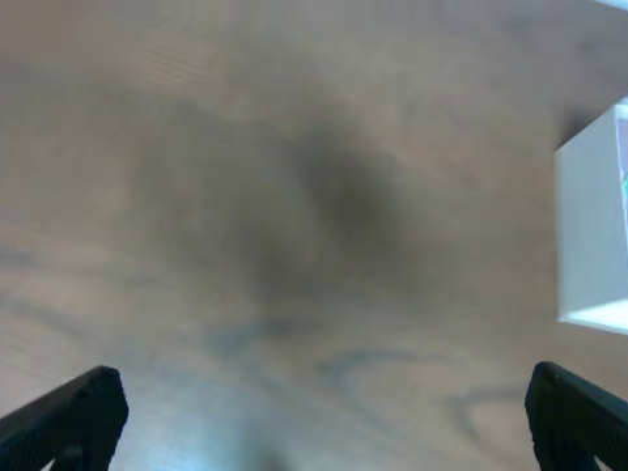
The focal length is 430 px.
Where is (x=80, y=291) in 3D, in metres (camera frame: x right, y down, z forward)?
(-0.195, 0.046, 0.353)

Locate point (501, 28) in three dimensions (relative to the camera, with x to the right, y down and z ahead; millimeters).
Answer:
(233, -257, 521)

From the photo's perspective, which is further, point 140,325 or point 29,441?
point 140,325

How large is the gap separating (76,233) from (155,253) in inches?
2.74

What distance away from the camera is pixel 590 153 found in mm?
406

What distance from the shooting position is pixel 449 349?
37.9 centimetres

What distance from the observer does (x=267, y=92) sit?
0.445 metres

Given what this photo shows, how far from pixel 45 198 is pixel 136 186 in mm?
78

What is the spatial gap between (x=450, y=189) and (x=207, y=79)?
275 mm

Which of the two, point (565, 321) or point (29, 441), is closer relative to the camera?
point (29, 441)

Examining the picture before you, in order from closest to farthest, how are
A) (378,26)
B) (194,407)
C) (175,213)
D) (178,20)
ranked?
(194,407), (175,213), (178,20), (378,26)

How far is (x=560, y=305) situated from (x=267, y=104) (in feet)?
1.155

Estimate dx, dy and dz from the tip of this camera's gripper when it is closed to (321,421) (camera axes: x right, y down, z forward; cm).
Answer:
(0.6, 11.8, 25.0)

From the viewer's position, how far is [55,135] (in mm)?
396

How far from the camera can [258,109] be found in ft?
1.430

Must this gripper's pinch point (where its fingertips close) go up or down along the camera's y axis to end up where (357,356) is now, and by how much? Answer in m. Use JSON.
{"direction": "down", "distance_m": 0.071}

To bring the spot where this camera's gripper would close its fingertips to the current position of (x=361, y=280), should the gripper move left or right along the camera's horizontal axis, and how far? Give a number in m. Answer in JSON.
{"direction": "right", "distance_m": 0.044}

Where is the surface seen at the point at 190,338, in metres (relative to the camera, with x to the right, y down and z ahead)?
(-0.103, 0.085, 0.353)

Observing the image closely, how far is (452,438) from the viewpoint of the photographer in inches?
13.95

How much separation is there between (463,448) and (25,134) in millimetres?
480

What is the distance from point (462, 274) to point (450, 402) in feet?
0.385

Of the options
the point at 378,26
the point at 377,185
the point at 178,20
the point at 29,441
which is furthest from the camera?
the point at 378,26

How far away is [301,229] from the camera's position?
0.398 m

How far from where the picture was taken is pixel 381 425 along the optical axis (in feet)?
1.150

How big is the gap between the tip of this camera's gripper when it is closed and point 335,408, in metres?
0.278

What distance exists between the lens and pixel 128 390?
1.096 feet
